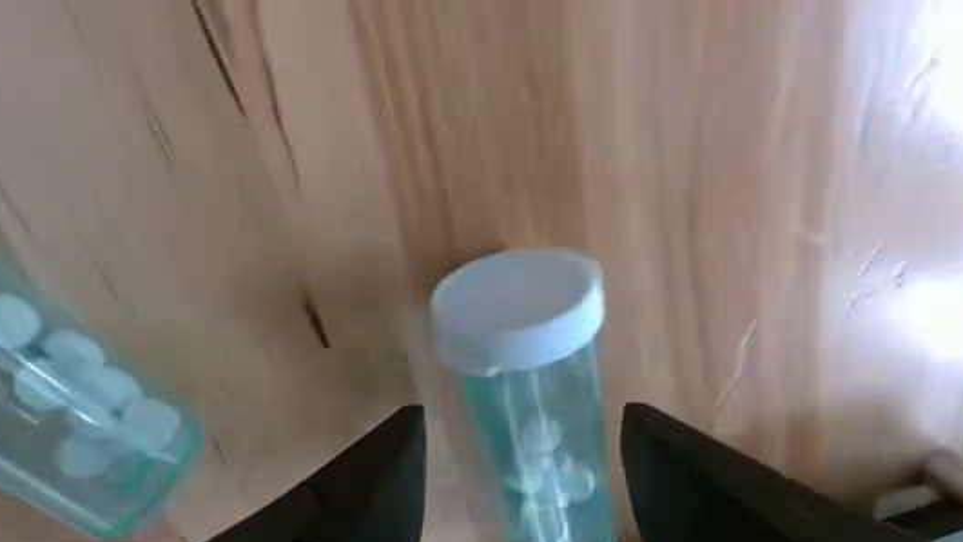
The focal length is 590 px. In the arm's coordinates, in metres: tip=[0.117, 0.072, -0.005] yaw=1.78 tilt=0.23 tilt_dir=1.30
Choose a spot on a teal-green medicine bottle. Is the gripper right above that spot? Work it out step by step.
Teal-green medicine bottle: pixel (541, 490)
Going straight down, the gripper lands at: (534, 424)
Offset right in the picture ≈ -0.001 m
Offset up in the picture ≈ -0.009 m
Picture right, in the arm's axes = (cos(yaw), sin(yaw)) = (cos(1.78), sin(1.78)) = (-0.208, 0.978)
Picture up, in the arm's axes = (-sin(yaw), cos(yaw)) = (-0.978, -0.208)
Move = offset right × picture right + offset up × picture up = -0.001 × (-0.208, 0.978) + (-0.009) × (-0.978, -0.208) = (0.009, 0.001) m
Target = tip + move = (0.117, 0.072) + (0.009, 0.001) = (0.126, 0.073) m
Distance to move = √(0.009² + 0.001²) = 0.009 m
Lined up (within 0.02 m)? 0.009 < 0.02, so yes
